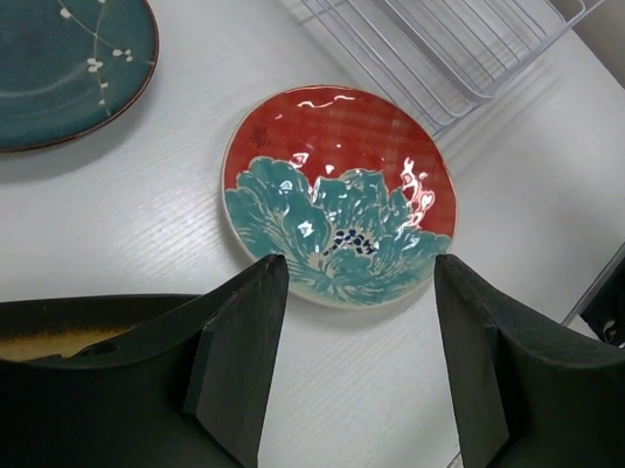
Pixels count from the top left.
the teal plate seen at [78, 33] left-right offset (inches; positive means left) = +9.7
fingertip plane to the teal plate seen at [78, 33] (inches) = 11.0
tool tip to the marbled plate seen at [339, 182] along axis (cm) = 20.7
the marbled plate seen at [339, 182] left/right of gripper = left
